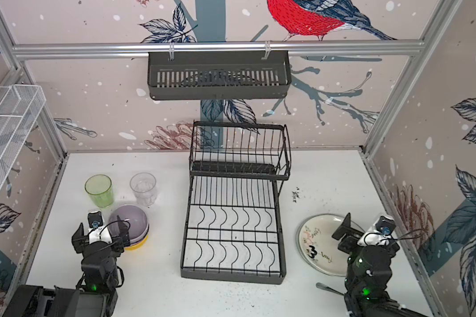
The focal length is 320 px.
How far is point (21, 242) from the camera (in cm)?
101.8
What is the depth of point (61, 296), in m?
0.487
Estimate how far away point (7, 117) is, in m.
0.889
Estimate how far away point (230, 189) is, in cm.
109.4
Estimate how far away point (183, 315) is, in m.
0.853
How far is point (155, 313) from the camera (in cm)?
84.9
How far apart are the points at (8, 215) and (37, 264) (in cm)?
16.8
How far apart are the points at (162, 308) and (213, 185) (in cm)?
42.9
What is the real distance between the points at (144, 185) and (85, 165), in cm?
27.9
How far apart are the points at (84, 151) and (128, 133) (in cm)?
20.1
